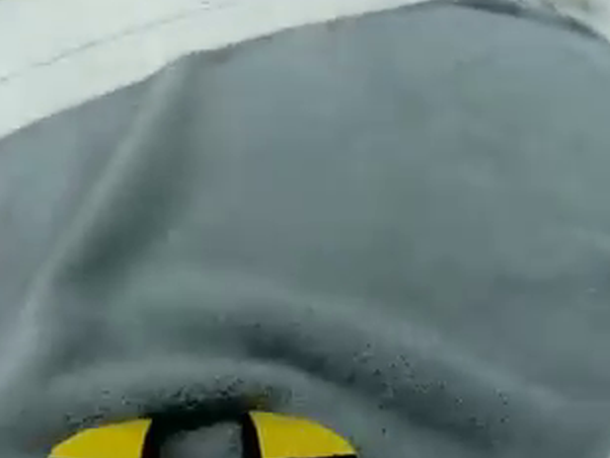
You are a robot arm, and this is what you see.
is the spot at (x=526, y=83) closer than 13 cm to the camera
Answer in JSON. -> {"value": false}
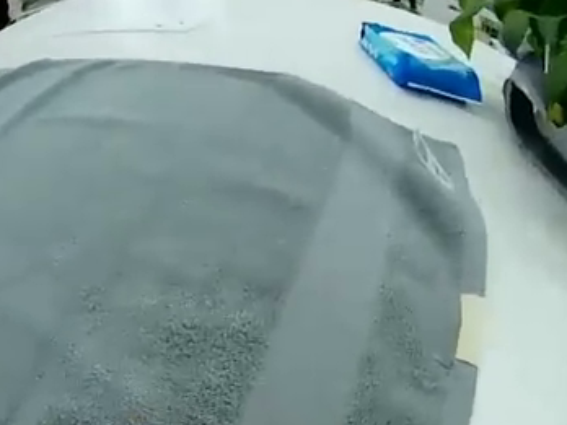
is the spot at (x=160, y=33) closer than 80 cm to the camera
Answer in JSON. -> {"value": true}
